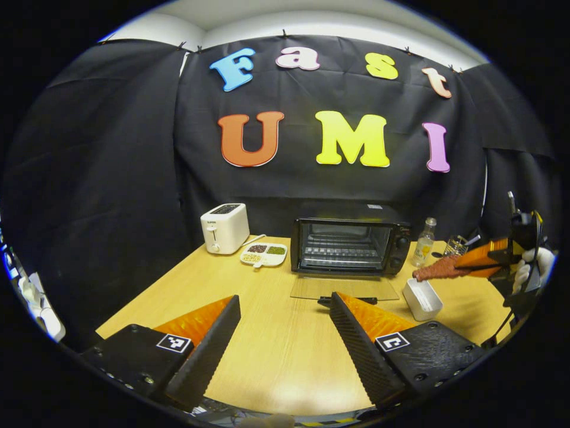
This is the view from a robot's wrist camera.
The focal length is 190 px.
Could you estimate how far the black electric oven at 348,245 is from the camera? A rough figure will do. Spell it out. twenty-three inches
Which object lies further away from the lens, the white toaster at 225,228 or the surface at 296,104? the surface at 296,104
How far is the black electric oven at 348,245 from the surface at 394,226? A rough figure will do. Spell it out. eight inches
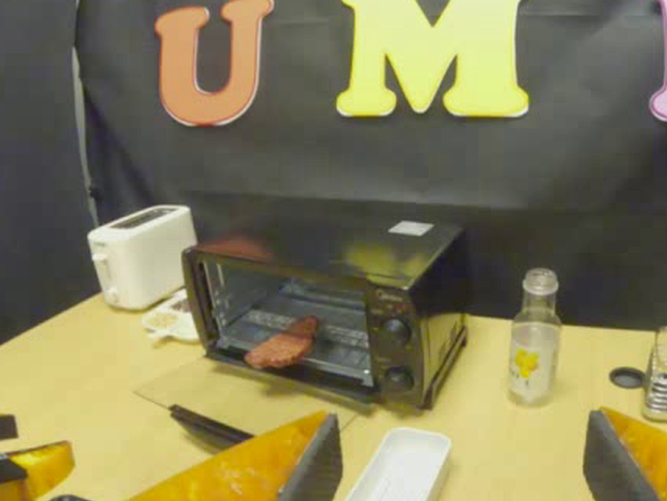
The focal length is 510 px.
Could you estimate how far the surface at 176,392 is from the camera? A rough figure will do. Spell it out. twenty-six inches
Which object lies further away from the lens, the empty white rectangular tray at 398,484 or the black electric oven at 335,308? the black electric oven
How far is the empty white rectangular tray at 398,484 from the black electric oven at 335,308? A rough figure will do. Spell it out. fourteen inches
